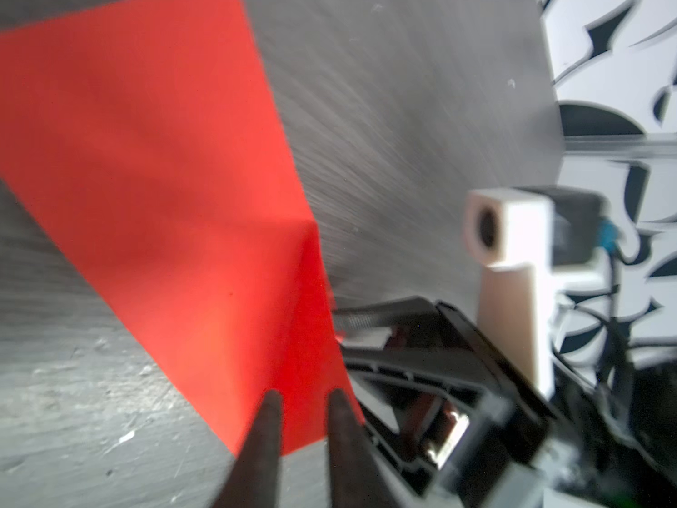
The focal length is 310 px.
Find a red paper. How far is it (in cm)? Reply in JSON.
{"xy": [113, 106], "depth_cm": 10.2}
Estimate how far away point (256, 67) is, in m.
0.134
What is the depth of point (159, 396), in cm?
13.3
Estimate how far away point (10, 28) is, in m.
0.084
